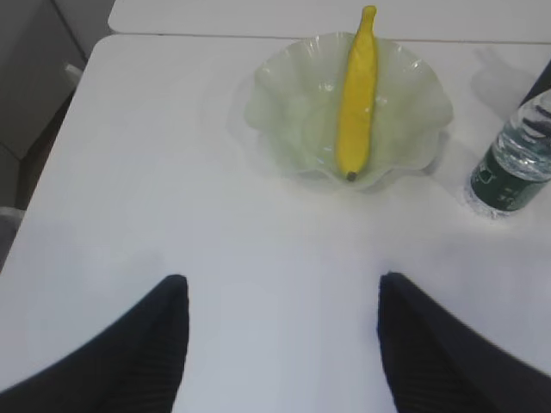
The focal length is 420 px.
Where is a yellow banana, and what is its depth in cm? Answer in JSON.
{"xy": [360, 81], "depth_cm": 48.0}
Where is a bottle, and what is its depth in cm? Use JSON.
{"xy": [513, 169], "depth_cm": 37.0}
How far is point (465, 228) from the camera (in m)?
0.436
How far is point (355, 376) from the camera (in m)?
0.366
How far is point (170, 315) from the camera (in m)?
0.102
